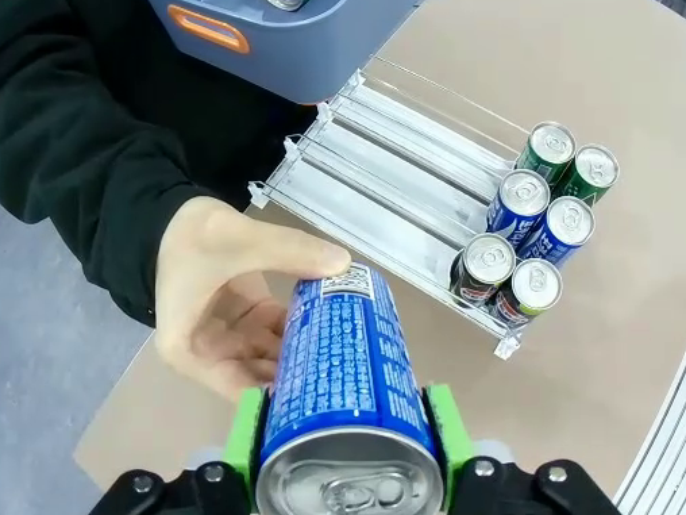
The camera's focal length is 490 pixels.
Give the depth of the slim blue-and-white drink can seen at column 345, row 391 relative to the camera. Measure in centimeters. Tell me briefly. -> Close to 11.8 cm.
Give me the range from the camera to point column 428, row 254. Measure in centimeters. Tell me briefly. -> Estimated at 58.8 cm.
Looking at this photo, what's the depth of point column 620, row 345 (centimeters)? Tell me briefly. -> About 53.5 cm.
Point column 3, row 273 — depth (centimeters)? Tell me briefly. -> Around 164.2 cm.
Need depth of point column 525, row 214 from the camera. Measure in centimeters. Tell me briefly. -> Estimated at 45.1 cm.
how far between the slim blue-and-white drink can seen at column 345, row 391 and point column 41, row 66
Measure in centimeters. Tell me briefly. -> Somewhere around 38.5 cm.
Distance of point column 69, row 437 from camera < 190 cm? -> yes
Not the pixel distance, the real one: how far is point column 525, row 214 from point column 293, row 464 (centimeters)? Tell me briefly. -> Roughly 40.5 cm in a straight line.
